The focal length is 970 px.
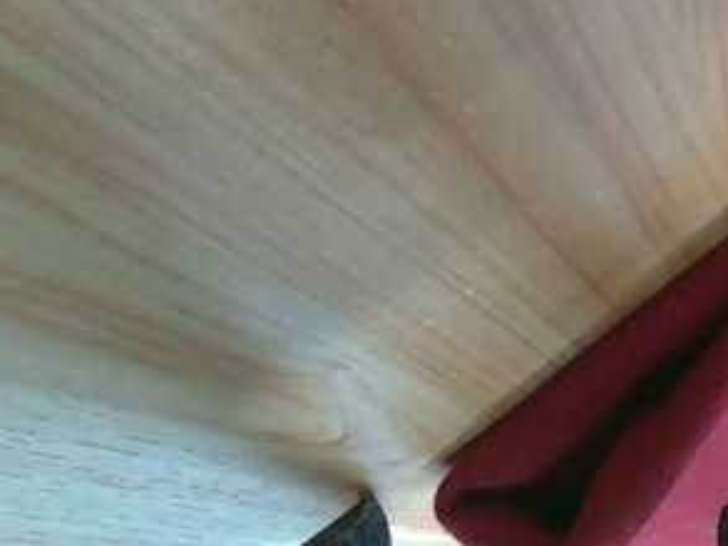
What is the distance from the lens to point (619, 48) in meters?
0.088

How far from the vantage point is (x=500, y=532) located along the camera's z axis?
0.145m

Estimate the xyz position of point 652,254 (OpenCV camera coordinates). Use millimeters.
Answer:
(37, -3, 121)

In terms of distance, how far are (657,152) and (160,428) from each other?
0.060m

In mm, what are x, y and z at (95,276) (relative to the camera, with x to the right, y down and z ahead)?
(-21, 1, 85)

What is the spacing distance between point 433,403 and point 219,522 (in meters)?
0.032

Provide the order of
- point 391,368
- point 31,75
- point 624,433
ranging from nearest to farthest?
point 31,75, point 391,368, point 624,433

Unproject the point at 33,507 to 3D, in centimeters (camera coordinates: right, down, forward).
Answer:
(-3.5, 2.5, 10.8)

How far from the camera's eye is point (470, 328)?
0.382 feet

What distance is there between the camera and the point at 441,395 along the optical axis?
0.417 ft

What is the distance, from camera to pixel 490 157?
0.306 feet

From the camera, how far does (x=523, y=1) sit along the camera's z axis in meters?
0.079

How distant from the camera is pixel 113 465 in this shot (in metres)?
0.108

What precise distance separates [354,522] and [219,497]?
0.020 m

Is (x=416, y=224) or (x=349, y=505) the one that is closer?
(x=416, y=224)

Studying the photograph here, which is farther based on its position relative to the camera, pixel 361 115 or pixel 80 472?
pixel 80 472

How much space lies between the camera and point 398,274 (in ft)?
0.335

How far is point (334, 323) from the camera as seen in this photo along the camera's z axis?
0.343 feet

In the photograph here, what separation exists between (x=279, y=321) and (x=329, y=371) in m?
0.013

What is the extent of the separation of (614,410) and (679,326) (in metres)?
0.018

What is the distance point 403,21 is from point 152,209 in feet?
0.080

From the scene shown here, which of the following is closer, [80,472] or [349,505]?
[80,472]

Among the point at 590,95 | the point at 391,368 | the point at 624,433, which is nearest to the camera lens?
the point at 590,95
